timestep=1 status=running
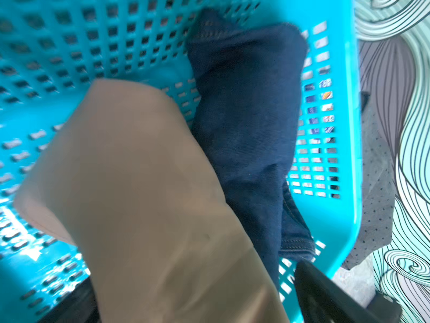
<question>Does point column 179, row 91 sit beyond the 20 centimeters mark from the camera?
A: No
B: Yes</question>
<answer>A</answer>
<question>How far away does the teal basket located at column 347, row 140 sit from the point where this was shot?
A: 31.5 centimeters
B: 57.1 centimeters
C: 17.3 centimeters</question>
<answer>C</answer>
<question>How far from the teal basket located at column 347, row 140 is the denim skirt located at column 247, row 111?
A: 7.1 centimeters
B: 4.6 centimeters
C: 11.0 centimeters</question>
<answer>C</answer>
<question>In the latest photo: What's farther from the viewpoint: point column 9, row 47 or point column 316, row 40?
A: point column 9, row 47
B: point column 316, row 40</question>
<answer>B</answer>
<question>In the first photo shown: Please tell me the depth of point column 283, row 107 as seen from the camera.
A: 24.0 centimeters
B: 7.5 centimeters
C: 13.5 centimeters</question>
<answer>C</answer>
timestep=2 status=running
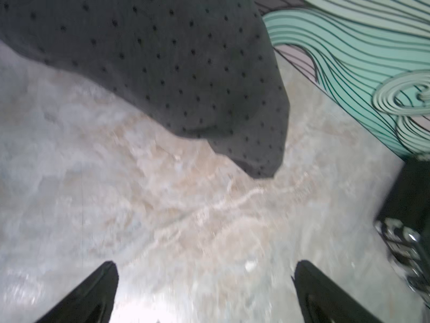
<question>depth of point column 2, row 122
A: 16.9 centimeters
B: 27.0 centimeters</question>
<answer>A</answer>
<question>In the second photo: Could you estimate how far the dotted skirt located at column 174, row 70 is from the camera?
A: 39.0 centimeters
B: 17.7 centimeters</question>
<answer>B</answer>
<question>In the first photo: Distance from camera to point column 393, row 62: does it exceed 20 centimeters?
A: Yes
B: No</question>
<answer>A</answer>
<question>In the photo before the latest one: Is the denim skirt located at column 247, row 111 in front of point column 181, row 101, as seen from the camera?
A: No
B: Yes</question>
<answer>B</answer>
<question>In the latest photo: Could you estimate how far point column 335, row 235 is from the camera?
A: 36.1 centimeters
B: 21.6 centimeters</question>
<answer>A</answer>
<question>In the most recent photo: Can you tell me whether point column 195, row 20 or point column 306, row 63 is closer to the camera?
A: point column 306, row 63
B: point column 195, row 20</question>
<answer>B</answer>
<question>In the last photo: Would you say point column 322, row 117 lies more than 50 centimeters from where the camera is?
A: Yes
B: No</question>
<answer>B</answer>
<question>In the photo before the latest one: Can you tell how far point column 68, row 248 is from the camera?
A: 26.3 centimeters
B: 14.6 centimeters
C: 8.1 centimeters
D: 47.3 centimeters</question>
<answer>B</answer>
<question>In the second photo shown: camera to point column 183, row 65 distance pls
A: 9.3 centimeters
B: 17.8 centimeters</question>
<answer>B</answer>
